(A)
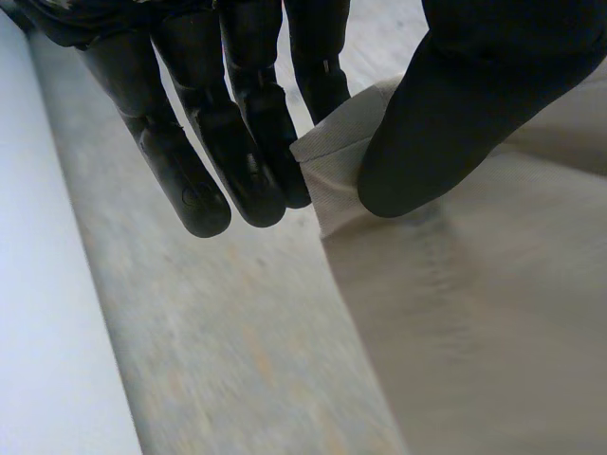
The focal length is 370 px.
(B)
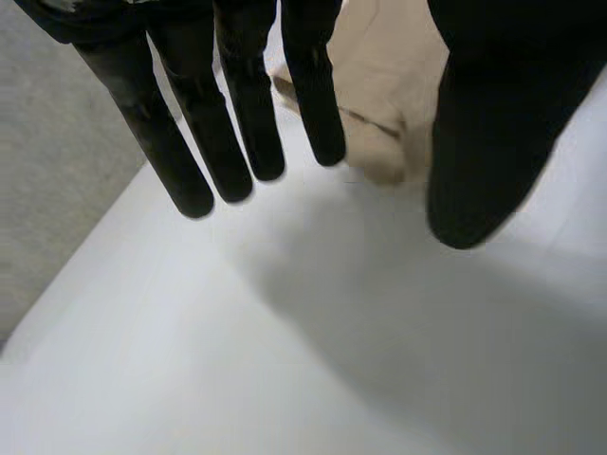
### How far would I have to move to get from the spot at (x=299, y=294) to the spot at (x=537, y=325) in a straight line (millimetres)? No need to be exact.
101 millimetres

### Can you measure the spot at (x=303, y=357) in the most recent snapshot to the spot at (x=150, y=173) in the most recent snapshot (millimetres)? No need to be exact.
423 millimetres

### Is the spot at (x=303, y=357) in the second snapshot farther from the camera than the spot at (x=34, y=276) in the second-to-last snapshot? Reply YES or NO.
NO

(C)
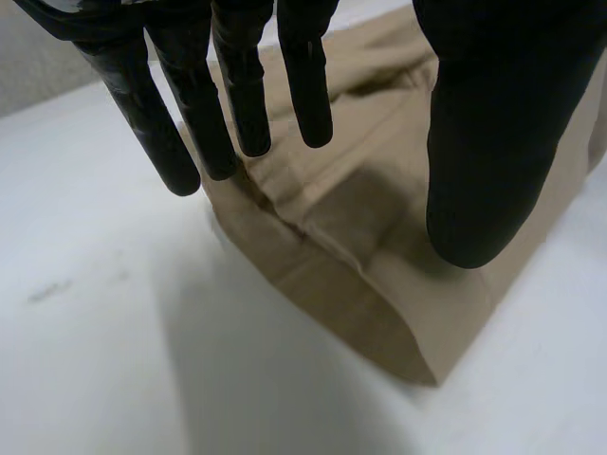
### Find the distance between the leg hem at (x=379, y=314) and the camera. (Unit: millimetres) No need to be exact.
155 millimetres

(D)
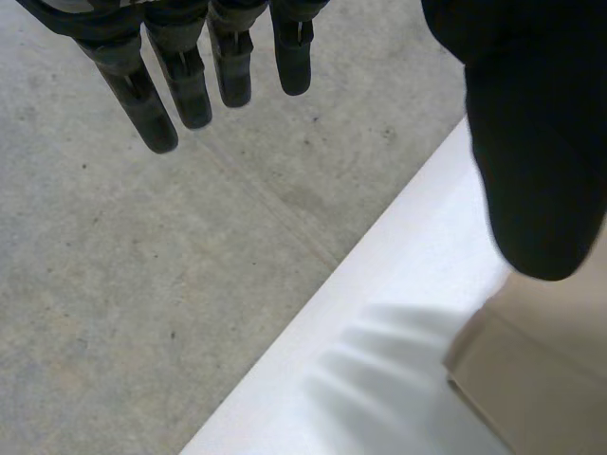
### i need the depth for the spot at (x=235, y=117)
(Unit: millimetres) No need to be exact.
510 millimetres

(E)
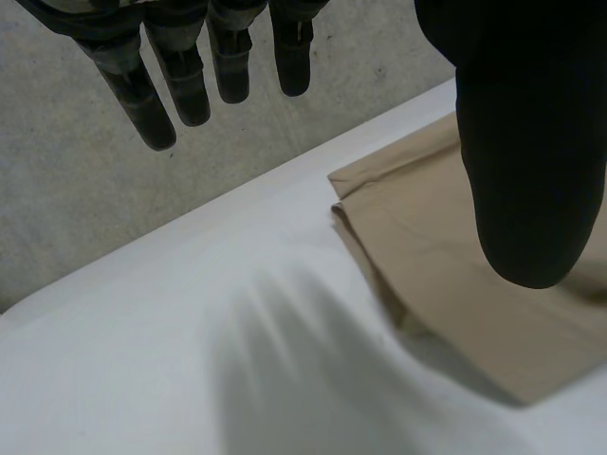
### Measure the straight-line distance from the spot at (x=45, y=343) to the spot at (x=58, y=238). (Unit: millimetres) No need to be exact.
276 millimetres

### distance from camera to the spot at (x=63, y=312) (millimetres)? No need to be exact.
451 millimetres

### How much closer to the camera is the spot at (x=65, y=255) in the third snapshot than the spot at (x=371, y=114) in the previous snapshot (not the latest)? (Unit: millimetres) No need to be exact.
326 millimetres

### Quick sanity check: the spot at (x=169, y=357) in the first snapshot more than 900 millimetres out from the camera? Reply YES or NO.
NO

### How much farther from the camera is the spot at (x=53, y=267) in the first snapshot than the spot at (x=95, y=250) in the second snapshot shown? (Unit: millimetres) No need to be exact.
140 millimetres

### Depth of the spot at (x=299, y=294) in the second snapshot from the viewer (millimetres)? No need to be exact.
180 millimetres

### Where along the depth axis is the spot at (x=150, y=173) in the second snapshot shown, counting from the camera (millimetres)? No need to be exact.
502 millimetres

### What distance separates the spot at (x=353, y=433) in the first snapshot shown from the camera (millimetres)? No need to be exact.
527 millimetres

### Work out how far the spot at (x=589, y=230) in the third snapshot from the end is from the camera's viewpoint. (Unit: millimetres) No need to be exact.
164 millimetres

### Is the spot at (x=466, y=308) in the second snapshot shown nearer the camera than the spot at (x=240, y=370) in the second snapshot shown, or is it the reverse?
the spot at (x=466, y=308) in the second snapshot shown

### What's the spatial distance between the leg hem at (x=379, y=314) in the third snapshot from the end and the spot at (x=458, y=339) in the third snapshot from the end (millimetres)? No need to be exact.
32 millimetres

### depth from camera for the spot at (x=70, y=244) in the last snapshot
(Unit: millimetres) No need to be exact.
613 millimetres

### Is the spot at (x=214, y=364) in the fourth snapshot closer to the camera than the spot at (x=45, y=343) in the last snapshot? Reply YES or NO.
NO

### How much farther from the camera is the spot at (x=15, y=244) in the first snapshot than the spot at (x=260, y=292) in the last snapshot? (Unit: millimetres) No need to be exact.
246 millimetres

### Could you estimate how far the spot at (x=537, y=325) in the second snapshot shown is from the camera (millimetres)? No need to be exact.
109 millimetres

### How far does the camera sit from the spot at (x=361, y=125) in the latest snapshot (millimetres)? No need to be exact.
722 millimetres

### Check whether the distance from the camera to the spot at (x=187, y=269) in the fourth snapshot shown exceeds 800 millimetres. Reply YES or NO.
NO

